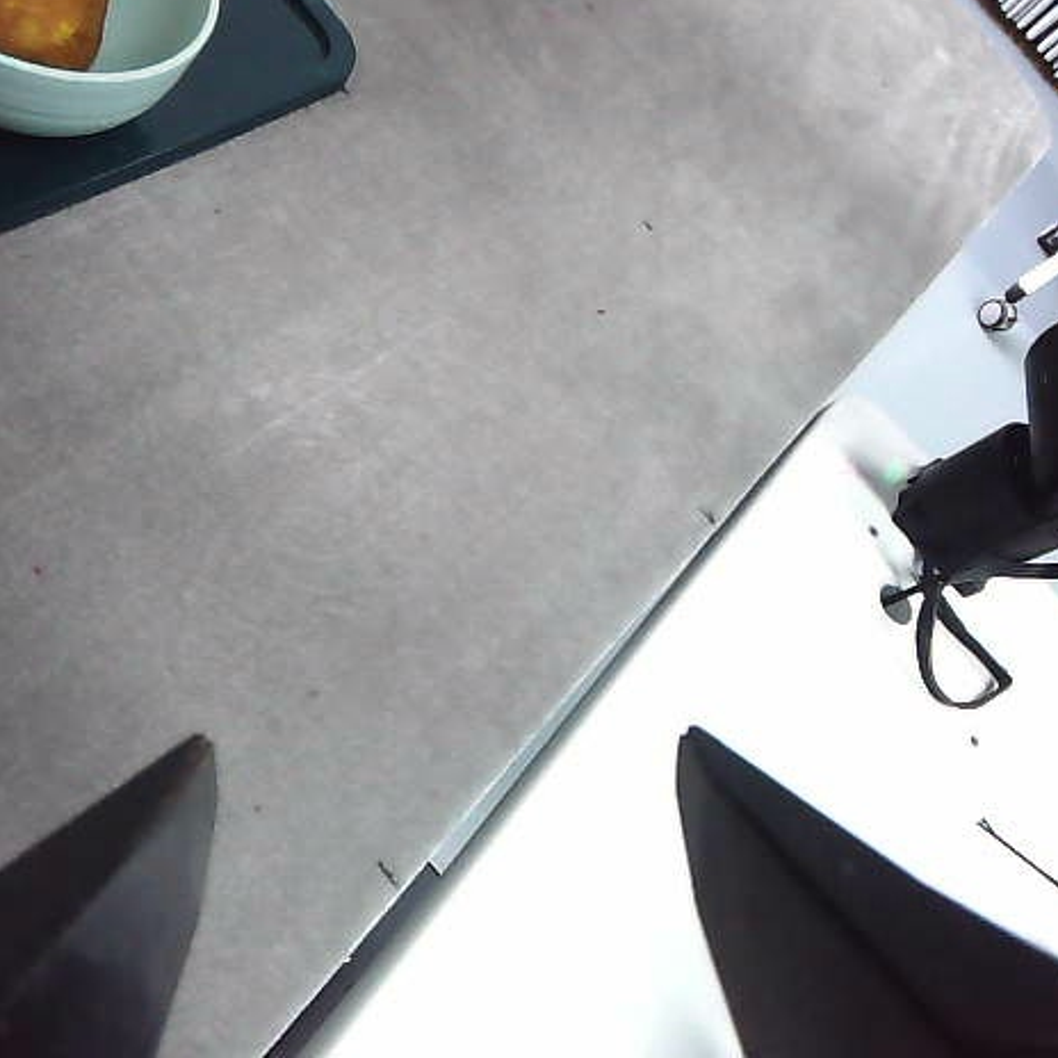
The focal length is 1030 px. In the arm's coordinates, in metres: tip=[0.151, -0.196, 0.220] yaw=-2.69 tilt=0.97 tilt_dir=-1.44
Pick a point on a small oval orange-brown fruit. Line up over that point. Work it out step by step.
Small oval orange-brown fruit: at (30, 10)
Going straight down, the gripper lands at: (140, 976)
Error right in the image ≈ -0.089 m
Error up in the image ≈ 0.273 m
Image right, in the arm's axes = (cos(yaw), sin(yaw)) = (cos(-2.69), sin(-2.69)) = (-0.900, -0.436)
Image up, in the arm's axes = (-sin(yaw), cos(yaw)) = (0.436, -0.900)
Move = error right × image right + error up × image up = -0.089 × (-0.900, -0.436) + 0.273 × (0.436, -0.900) = (0.199, -0.207) m
Target = tip + move = (0.151, -0.196) + (0.199, -0.207) = (0.350, -0.403) m
Distance to move = √(0.199² + (-0.207)²) = 0.287 m
Lined up before the move (within 0.02 m)? 0.287 ≥ 0.02, so no
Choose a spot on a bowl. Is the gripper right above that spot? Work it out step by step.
Bowl: at (163, 3)
Going straight down, the gripper lands at: (140, 976)
Error right in the image ≈ -0.051 m, after correcting for the viewing angle (in raw pixels, the point is right of the landing spot)
Error up in the image ≈ 0.315 m
Image right, in the arm's axes = (cos(yaw), sin(yaw)) = (cos(-2.69), sin(-2.69)) = (-0.900, -0.436)
Image up, in the arm's axes = (-sin(yaw), cos(yaw)) = (0.436, -0.900)
Move = error right × image right + error up × image up = -0.051 × (-0.900, -0.436) + 0.315 × (0.436, -0.900) = (0.183, -0.261) m
Target = tip + move = (0.151, -0.196) + (0.183, -0.261) = (0.334, -0.457) m
Distance to move = √(0.183² + (-0.261)²) = 0.319 m
Lined up (within 0.02 m)? 0.319 ≥ 0.02, so no
